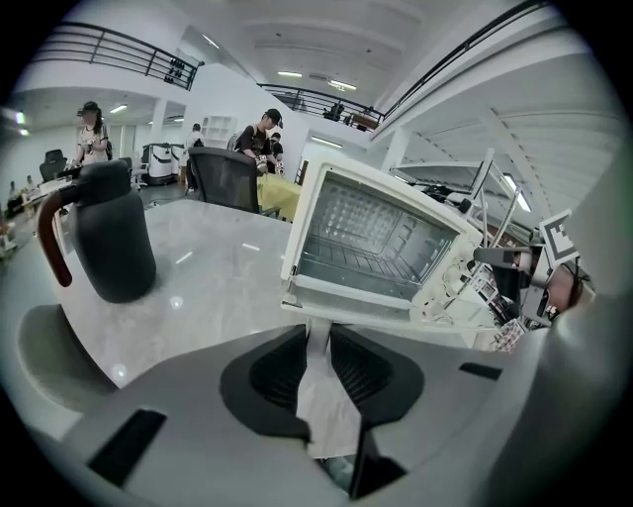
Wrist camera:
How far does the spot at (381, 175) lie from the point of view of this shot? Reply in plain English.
Along the camera's viewing axis, the spot at (381, 175) is 20.3 cm out.
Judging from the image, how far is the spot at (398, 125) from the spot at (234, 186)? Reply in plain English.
The 3D distance between the spot at (398, 125) and the spot at (234, 186) comes to 310.4 cm.
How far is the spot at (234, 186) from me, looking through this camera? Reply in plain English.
From where the picture was taken, the spot at (234, 186) is about 72.9 cm away.
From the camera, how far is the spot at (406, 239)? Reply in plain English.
Along the camera's viewing axis, the spot at (406, 239) is 43.4 cm out.
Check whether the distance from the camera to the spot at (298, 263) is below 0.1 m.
No
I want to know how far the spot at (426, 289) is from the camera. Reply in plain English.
Along the camera's viewing axis, the spot at (426, 289) is 31.8 cm out.
